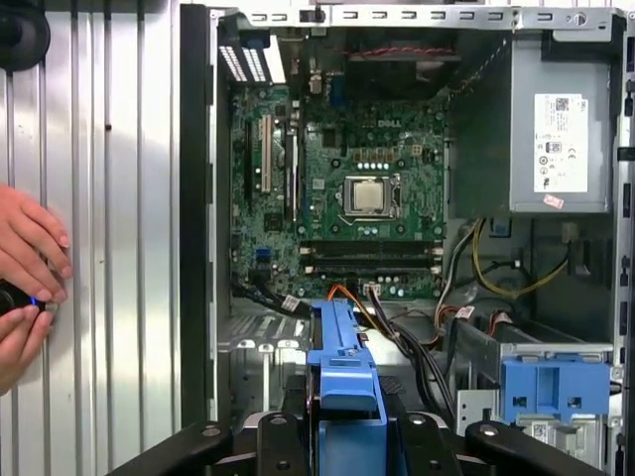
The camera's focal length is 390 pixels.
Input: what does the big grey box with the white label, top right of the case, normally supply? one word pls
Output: Power
Input: What's the length of the vector from the spot at pixel (117, 137) to the spot at pixel (81, 329)? (Unit: centimeters) Tell me briefly.
Output: Looks like 24.0 cm.
Input: Let me check the distance from the blue bracket @ (553, 386) to the spot at pixel (46, 255). (Unit: centimeters) Tell me briefly.
Output: Close to 53.5 cm.
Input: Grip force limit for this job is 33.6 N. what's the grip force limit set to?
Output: The grip force limit is 33.6 N.
Input: Camera distance of the blue bracket @ (553, 386)? (Unit: centimeters) Tell me briefly.
Output: Maybe 30.9 cm.
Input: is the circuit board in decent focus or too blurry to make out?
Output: It's a bit soft, but the main parts of the board are easy to make out.
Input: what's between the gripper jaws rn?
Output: a blue plastic part
